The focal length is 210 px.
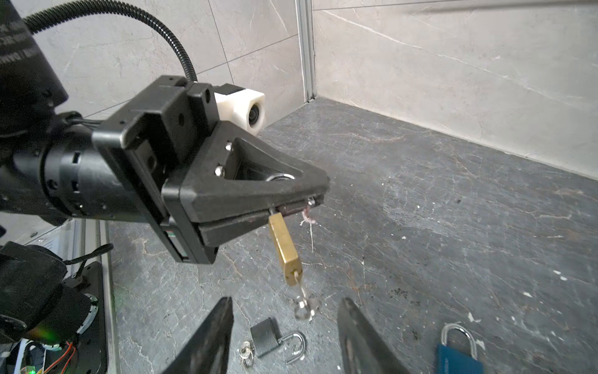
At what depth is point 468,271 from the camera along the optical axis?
27.8 centimetres

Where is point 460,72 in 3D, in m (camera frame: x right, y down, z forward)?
(0.362, -0.223, 0.431)

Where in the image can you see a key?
(295,280)

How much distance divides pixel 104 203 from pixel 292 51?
73.9cm

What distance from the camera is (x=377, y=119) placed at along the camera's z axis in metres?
0.572

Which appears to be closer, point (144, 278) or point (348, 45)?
point (144, 278)

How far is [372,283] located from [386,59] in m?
0.516

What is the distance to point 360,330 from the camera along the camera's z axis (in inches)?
2.78

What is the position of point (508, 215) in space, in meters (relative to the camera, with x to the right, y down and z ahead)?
(0.343, 0.040, 0.322)

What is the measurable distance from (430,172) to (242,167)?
40.7 cm

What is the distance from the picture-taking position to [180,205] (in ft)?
0.321

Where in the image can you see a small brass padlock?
[284, 246]

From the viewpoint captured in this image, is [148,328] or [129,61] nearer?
[148,328]

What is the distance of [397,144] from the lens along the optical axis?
0.484m

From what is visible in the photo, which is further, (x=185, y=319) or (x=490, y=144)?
(x=490, y=144)

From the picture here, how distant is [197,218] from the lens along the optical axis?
0.101m

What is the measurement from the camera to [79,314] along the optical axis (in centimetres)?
30.2

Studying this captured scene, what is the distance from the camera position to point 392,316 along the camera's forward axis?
0.259 meters

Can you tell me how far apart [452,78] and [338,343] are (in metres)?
0.529
